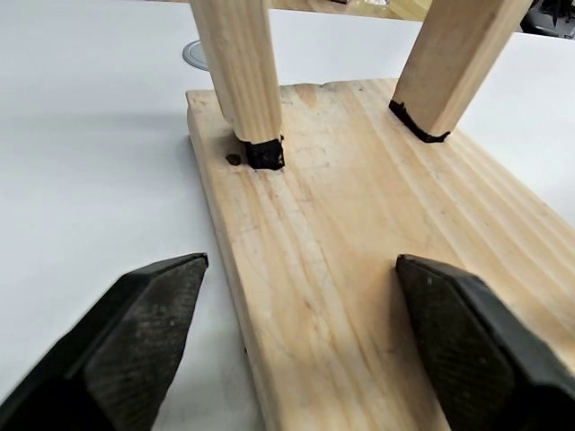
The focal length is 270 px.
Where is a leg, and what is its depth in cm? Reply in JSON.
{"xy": [464, 35], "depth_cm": 11.7}
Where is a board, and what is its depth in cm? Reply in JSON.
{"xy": [312, 233], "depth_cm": 9.7}
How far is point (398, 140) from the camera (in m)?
0.147
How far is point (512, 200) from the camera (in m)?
0.130
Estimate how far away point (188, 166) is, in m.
0.146
